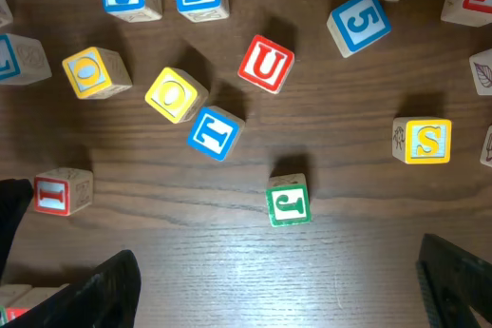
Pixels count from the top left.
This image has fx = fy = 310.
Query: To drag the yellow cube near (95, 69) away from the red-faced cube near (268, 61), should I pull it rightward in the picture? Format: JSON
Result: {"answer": "no"}
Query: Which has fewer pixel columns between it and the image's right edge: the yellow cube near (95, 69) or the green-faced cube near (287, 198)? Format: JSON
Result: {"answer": "the green-faced cube"}
